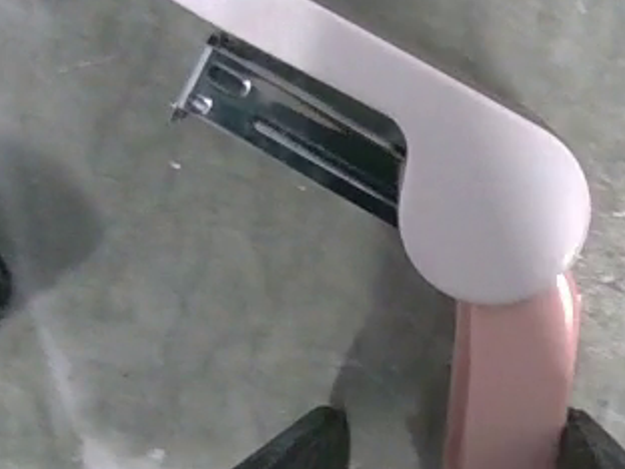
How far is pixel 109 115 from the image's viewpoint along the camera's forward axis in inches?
5.56

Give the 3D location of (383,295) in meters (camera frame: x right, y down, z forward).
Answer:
(0.012, 0.010, 0.146)

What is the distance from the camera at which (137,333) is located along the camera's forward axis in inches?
5.89

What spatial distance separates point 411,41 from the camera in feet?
0.446

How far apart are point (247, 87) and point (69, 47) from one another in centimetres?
3.1

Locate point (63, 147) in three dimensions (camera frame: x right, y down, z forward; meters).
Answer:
(-0.037, -0.013, 0.143)

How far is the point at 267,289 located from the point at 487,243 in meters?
0.045

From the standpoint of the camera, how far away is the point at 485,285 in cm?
11.6

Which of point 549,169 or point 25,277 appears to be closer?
point 549,169

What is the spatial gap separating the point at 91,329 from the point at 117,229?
0.70 inches

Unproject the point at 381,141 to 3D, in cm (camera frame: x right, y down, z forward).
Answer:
(1.0, -1.3, 12.1)

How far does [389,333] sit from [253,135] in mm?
43

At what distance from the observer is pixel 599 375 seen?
0.148 m

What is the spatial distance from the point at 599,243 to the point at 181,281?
0.229 feet

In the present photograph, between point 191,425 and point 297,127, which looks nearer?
point 297,127

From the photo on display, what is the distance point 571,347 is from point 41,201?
8.5 cm

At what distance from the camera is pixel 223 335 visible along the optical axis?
149mm

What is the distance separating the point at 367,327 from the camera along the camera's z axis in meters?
0.148

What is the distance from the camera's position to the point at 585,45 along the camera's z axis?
134 millimetres

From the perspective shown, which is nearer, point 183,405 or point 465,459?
point 465,459

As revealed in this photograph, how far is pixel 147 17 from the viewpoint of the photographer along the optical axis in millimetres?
137
